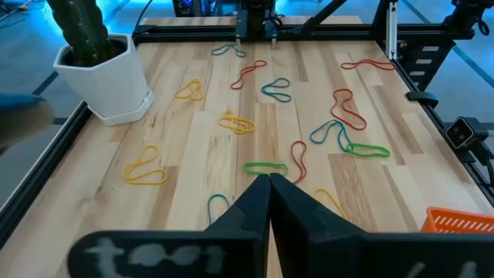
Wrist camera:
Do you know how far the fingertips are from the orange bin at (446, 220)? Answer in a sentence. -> The orange bin lies roughly 13 in from the fingertips.
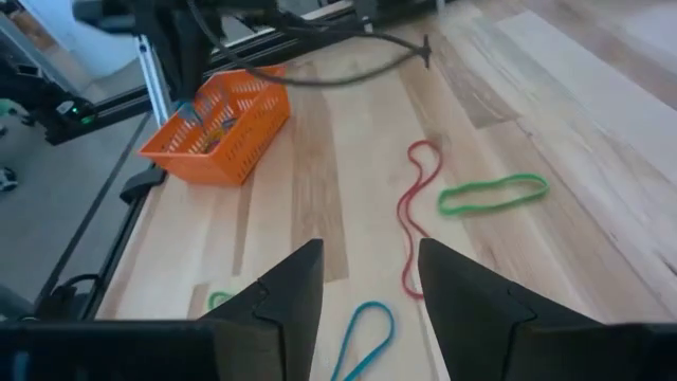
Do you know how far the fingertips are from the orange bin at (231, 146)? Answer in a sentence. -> The orange bin lies roughly 10 in from the fingertips.
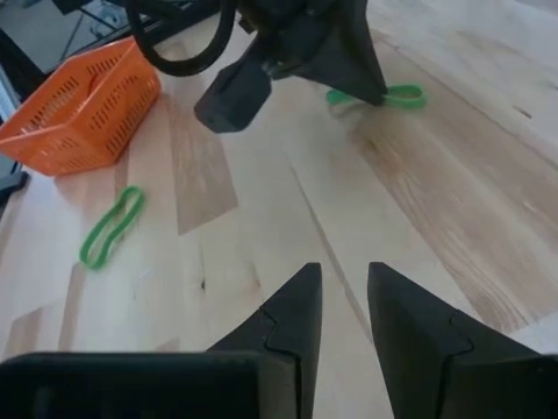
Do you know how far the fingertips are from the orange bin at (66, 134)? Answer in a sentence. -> The orange bin lies roughly 12 in from the fingertips.
